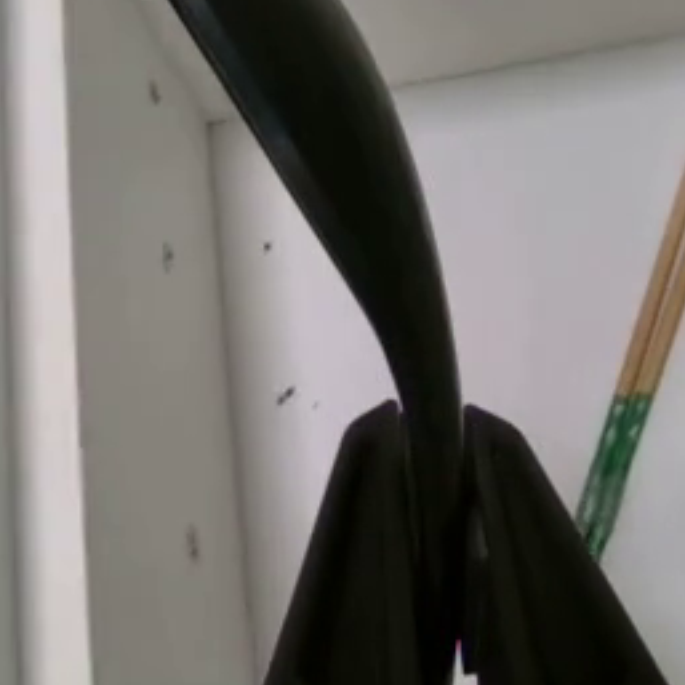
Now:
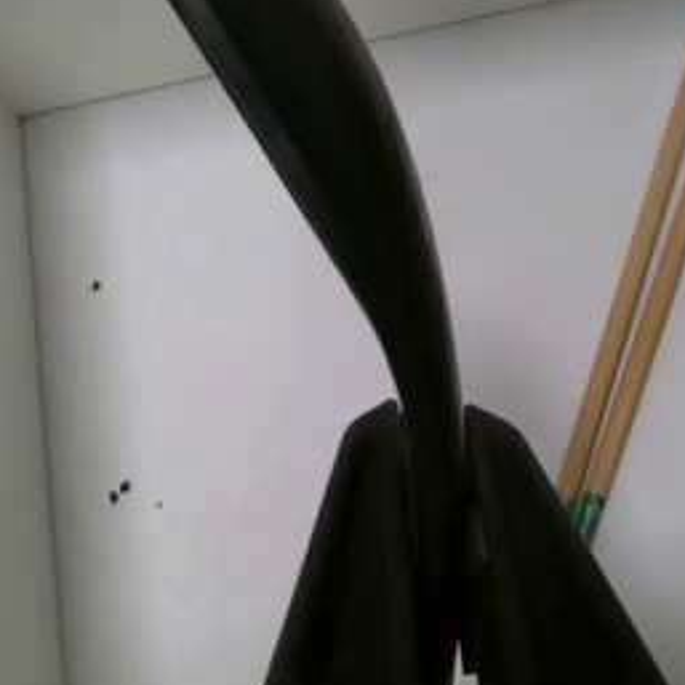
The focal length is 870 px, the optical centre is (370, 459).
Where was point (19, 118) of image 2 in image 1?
[208, 124]
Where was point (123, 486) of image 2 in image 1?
[288, 391]
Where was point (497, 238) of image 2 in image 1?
[570, 214]
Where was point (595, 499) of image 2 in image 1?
[645, 398]
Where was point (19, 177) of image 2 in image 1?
[208, 167]
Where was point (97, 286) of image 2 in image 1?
[267, 247]
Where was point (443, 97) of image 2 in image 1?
[530, 112]
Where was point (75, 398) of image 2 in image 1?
[250, 329]
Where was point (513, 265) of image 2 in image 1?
[582, 233]
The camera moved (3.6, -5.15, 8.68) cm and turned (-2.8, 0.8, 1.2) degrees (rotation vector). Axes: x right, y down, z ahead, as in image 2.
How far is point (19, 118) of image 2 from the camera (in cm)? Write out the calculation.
In image 1: (208, 124)
Lens distortion: small
Corrected for the turn = (208, 124) rotated by (2.8, -0.8, -1.2) degrees = (184, 77)
Parallax in x = 184 - 19 = 165 px
Pixels from centre = 184 - 370 = -186 px
Depth = (focal length · move right - pixels from centre · move ahead) / parallax = (870 · 3.6 - (-186) · 8.68) / 165 = (3132 - (-1614.48)) / 165 = 4746.48 / 165 = 28.8 cm
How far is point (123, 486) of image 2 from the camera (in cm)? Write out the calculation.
In image 1: (288, 391)
Lens distortion: small
Corrected for the turn = (288, 391) rotated by (2.8, -0.8, -1.2) degrees = (273, 350)
Parallax in x = 273 - 123 = 150 px
Pixels from centre = 273 - 370 = -97 px
Depth = (focal length · move right - pixels from centre · move ahead) / parallax = (870 · 3.6 - (-97) · 8.68) / 150 = (3132 - (-841.96)) / 150 = 3973.96 / 150 = 26.5 cm
